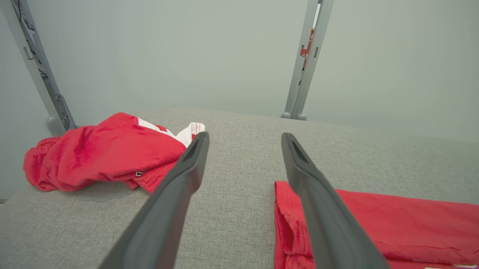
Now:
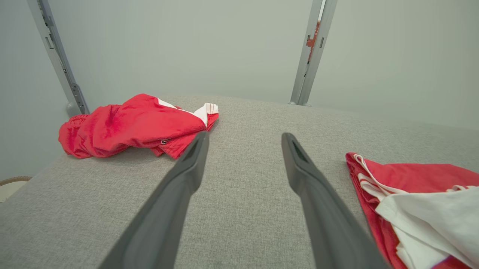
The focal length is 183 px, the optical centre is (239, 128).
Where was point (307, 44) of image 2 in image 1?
[302, 53]
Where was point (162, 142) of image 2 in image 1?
[137, 174]
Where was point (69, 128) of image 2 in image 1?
[34, 155]
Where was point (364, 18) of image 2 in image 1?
[359, 27]
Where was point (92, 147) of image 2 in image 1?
[58, 181]
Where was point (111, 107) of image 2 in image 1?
[84, 129]
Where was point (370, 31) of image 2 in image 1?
[365, 40]
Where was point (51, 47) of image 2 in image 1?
[29, 58]
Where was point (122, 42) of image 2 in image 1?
[108, 50]
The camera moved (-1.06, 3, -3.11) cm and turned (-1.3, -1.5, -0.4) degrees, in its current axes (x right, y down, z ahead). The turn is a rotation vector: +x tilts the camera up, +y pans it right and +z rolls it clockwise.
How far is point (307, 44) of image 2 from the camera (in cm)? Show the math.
Same point in image 1: (302, 53)
Lens distortion: small
Corrected for the turn = (302, 53) rotated by (1.3, 1.5, 0.4) degrees = (309, 48)
Shift in y = 48 − 44 = 4 px, too small to triangulate
Depth by eye ≈ 66.5 cm
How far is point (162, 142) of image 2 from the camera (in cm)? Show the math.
Same point in image 1: (137, 174)
Lens distortion: small
Corrected for the turn = (137, 174) rotated by (1.3, 1.5, 0.4) degrees = (143, 168)
Shift in y = 168 − 142 = 26 px
Pixels from centre = 168 − 128 = 40 px
Depth = (focal length × move down − pixels from centre × move ahead) / shift = (183 × 3 − 40 × (-3.11)) / 26 = (549 − (-124.4)) / 26 = 673.4 / 26 = 25.9 cm
